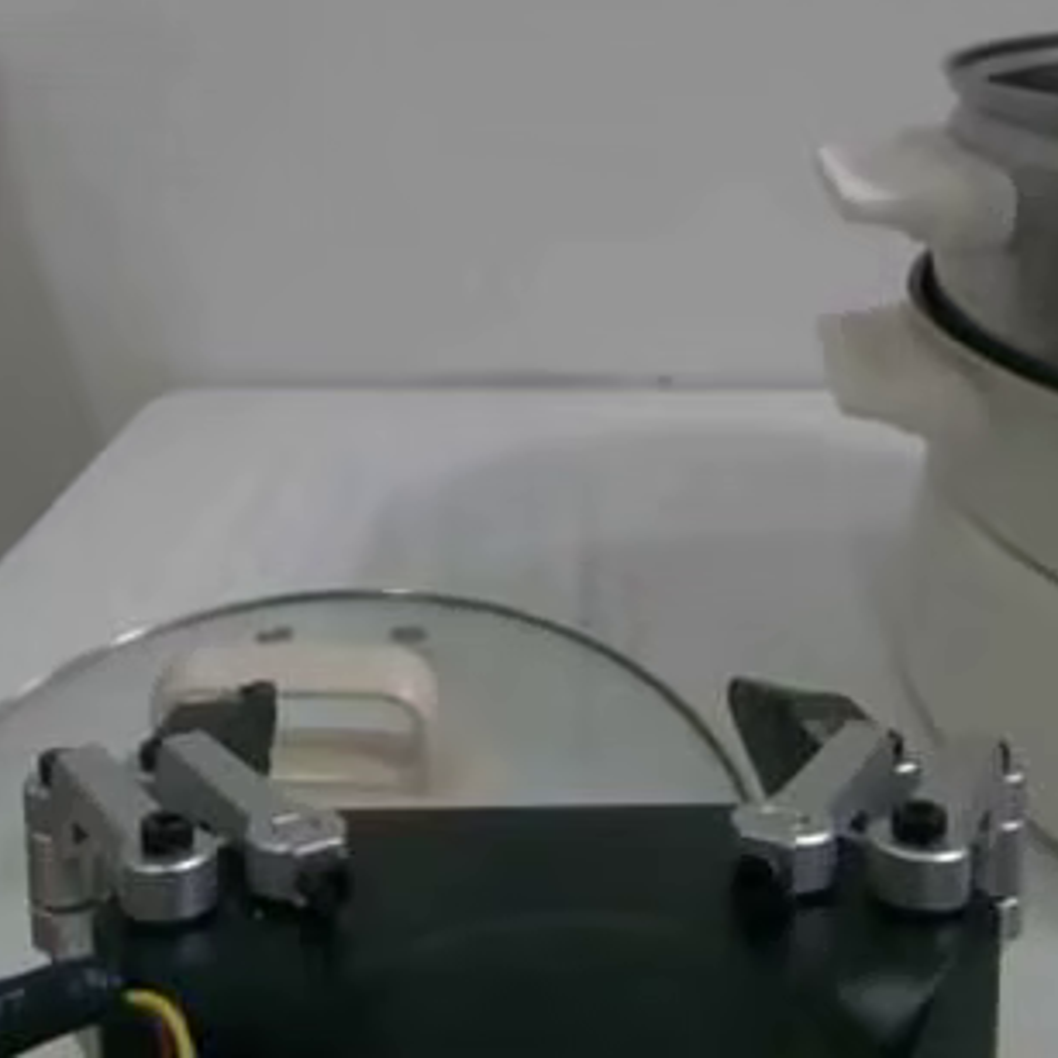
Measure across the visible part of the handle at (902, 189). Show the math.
Real size ≈ 4.8 cm
Opposite edges: (832, 189), (1014, 189)
Size in pixels = 1014 - 832 = 182 px
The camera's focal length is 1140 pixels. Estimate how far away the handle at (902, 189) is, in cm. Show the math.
Distance from the camera = focal length × real size / size in pixels = 1140 × 4.8 / 182 = 30.1 cm
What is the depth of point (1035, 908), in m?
0.328
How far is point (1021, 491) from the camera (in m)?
0.324
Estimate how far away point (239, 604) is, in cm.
48.5
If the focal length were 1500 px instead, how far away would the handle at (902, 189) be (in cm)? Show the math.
Distance from the camera = focal length × real size / size in pixels = 1500 × 4.8 / 182 = 39.6 cm
